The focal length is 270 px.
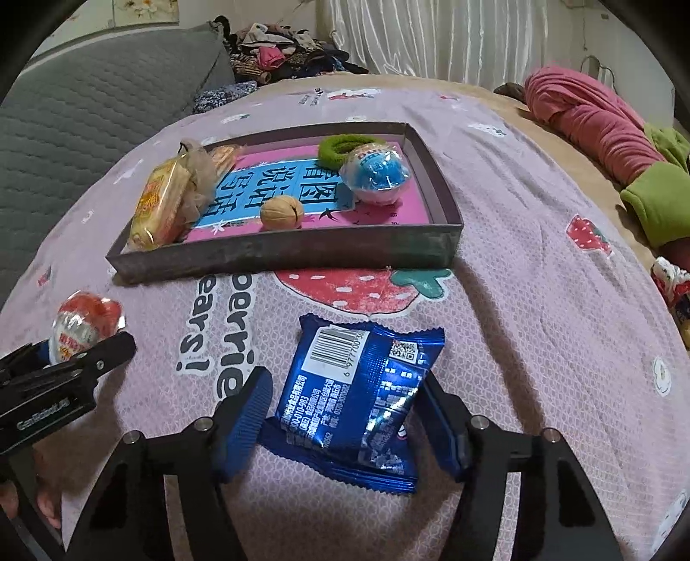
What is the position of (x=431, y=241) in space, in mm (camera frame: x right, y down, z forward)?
(56, -38, 160)

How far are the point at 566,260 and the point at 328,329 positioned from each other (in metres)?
0.199

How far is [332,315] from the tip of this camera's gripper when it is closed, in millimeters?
37

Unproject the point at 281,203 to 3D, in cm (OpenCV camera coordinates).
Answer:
(-4.5, -7.1, 18.0)

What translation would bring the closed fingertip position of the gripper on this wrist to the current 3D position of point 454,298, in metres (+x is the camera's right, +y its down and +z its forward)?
(0.067, -0.038, 0.024)

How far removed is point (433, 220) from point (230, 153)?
0.259 meters

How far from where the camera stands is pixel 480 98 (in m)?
0.660

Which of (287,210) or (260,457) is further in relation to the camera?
(287,210)

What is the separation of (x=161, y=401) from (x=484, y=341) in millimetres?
186

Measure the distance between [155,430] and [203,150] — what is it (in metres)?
0.246

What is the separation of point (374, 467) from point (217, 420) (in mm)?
59

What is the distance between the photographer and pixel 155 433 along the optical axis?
10.5cm

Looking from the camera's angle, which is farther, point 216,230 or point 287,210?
point 216,230

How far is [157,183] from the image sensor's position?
16.8 centimetres

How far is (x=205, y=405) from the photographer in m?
0.118

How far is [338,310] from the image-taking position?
6.05 inches

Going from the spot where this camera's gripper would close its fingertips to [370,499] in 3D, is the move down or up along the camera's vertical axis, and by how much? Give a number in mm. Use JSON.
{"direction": "down", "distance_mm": 43}

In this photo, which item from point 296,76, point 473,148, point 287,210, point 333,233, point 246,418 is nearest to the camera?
point 246,418

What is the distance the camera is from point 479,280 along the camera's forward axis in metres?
0.151

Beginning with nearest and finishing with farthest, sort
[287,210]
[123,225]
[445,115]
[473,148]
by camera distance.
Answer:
[287,210], [123,225], [473,148], [445,115]

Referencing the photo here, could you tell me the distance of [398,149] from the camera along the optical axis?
0.280m

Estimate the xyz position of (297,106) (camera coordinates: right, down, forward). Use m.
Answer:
(-0.100, -0.425, 0.458)

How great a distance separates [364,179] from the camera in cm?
17.8

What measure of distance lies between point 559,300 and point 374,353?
138 millimetres

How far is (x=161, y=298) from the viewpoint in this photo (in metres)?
0.174

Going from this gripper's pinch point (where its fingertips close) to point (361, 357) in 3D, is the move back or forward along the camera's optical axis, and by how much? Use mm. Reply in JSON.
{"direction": "back", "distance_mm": 24}

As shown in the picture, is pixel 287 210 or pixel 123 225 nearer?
pixel 287 210
